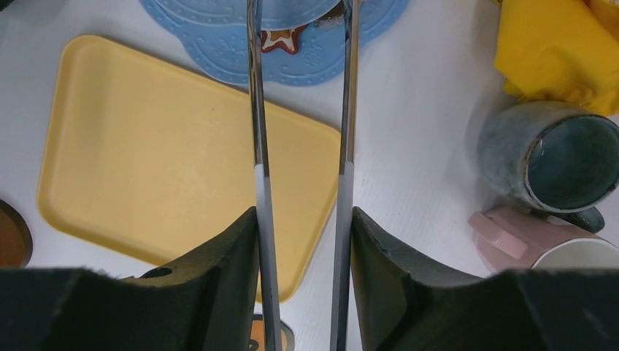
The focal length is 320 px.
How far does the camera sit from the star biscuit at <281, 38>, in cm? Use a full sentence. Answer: The z-distance from the camera to the star biscuit at <281, 38> is 29.5 centimeters.
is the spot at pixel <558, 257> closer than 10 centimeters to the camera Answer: No
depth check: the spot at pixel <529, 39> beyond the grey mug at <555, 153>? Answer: No
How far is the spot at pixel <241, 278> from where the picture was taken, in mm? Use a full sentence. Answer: From the viewpoint of this photo, the spot at pixel <241, 278> is 95 millimeters away.
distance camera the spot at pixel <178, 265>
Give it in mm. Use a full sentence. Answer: Seen from the camera, the spot at pixel <178, 265> lies at a depth of 81 millimeters.
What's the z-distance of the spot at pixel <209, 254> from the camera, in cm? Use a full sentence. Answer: Measured from the camera, the spot at pixel <209, 254> is 8.9 centimeters away.
